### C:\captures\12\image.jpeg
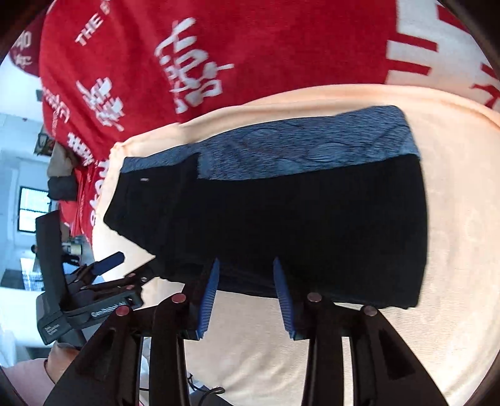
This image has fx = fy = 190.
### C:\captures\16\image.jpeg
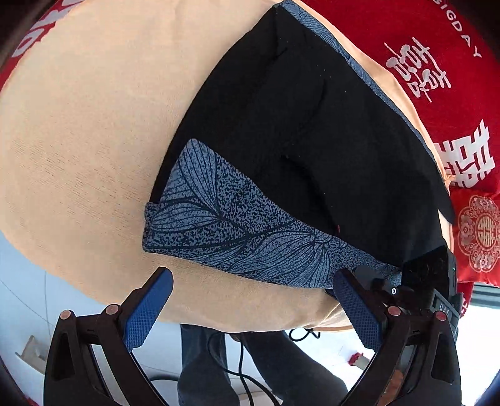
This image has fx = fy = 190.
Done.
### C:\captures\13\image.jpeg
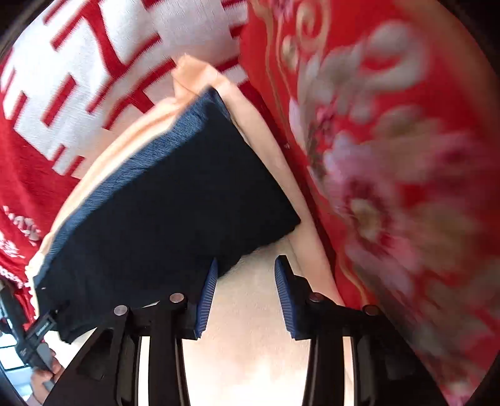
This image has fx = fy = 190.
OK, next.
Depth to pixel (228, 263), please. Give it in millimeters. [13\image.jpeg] 135mm
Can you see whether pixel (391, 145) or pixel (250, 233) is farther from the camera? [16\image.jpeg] pixel (391, 145)
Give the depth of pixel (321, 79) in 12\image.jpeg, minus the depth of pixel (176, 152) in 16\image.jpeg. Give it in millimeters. 65mm
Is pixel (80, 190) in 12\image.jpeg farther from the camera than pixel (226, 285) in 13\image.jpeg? yes
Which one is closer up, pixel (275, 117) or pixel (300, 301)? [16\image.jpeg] pixel (275, 117)
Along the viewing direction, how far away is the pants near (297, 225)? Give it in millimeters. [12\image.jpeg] 152mm
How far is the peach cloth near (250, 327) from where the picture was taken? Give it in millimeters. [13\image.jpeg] 128mm
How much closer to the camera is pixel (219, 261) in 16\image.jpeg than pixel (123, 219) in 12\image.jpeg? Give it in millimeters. 289mm
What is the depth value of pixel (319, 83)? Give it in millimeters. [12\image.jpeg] 167mm
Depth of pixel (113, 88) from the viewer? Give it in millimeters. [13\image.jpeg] 127mm
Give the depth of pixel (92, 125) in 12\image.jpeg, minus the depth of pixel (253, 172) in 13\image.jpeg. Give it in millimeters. 305mm
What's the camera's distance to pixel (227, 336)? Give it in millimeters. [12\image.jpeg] 190mm
